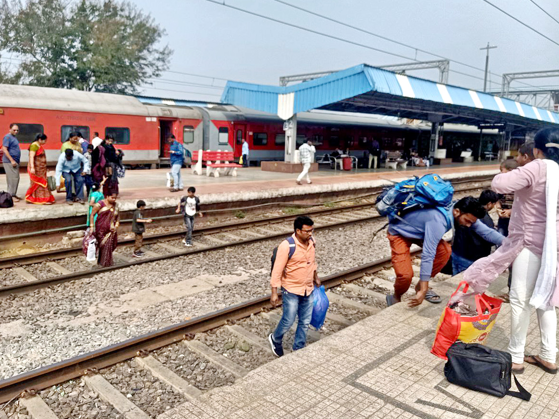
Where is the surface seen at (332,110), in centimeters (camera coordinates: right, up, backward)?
(292, 550, -2607)

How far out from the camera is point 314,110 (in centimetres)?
3280

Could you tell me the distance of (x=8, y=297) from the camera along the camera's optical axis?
21.5 ft

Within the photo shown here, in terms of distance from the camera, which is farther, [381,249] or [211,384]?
[381,249]

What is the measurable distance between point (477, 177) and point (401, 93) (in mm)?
10493

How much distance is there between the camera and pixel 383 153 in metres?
29.7

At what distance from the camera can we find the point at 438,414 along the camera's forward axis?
346 centimetres

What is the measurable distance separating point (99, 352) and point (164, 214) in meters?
7.70

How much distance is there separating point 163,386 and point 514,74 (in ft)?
151

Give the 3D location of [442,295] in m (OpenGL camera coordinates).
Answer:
(2.16, -1.14, -6.26)

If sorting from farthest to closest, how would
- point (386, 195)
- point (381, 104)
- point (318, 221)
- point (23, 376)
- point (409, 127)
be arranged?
point (409, 127) → point (381, 104) → point (318, 221) → point (386, 195) → point (23, 376)

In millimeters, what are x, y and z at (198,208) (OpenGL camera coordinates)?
(-1809, 29, -10495)

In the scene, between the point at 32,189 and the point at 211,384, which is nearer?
the point at 211,384

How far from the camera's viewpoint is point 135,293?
6884 mm

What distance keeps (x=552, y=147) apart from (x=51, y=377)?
474 centimetres

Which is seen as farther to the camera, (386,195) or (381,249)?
(381,249)

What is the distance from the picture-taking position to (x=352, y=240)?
1085 cm

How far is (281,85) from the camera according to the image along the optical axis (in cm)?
3812

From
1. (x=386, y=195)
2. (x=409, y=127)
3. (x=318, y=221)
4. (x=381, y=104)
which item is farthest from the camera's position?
(x=409, y=127)

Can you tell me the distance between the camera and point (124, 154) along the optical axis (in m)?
19.3

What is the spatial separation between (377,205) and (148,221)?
16.0 feet

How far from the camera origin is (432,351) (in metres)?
4.41

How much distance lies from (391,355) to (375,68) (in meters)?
15.3
